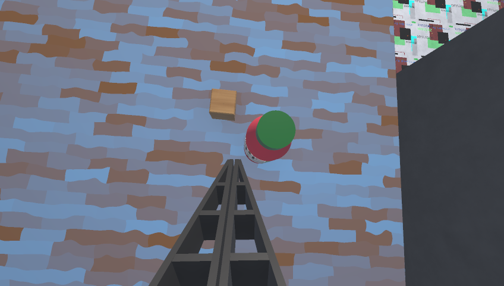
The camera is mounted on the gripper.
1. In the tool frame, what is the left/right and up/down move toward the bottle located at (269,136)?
The offset is 1.0 inches to the right and 0.3 inches up.
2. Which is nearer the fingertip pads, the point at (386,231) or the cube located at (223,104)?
It would be the cube located at (223,104).
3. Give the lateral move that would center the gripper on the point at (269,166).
From here, 1.5 inches to the right.
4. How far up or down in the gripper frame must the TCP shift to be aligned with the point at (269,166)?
Should be 3.2 inches down.
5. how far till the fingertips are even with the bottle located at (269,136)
1.0 inches from the fingertips.
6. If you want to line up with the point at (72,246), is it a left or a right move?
Left.
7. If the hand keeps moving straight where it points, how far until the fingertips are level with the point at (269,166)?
4.2 inches in the pointing direction.
